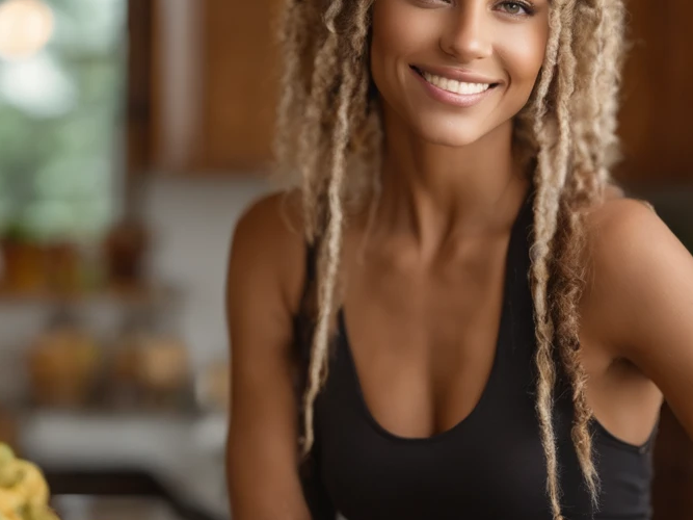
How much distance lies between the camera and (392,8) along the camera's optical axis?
1.44 metres

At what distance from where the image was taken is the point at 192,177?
5085 millimetres

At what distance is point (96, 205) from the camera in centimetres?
603

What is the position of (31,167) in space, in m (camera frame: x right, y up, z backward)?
(-1.32, 0.39, -6.24)

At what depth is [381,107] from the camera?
166 centimetres

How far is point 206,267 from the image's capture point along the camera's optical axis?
5274mm

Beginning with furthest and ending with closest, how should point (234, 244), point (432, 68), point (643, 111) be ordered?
point (643, 111) > point (234, 244) > point (432, 68)

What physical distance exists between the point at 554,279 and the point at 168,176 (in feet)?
11.9

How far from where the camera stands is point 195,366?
5.23 m

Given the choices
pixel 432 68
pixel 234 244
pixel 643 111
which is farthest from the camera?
pixel 643 111

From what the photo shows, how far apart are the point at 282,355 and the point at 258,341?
0.10 feet

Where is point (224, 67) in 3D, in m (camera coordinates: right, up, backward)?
(-0.39, 0.62, -4.76)

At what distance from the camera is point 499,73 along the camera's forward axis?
142cm

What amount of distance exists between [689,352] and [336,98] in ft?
1.59

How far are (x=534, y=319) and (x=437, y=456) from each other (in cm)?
17

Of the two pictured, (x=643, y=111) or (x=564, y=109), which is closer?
(x=564, y=109)

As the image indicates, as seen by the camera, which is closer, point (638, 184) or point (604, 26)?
point (604, 26)

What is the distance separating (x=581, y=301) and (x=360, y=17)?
0.37 meters

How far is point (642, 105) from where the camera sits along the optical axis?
4.84 metres

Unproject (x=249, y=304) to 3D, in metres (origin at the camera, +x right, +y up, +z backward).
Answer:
(-0.11, -0.05, -1.67)

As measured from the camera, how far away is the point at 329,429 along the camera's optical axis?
1578 millimetres

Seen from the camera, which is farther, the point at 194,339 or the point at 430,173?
the point at 194,339

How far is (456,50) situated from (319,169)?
320 millimetres
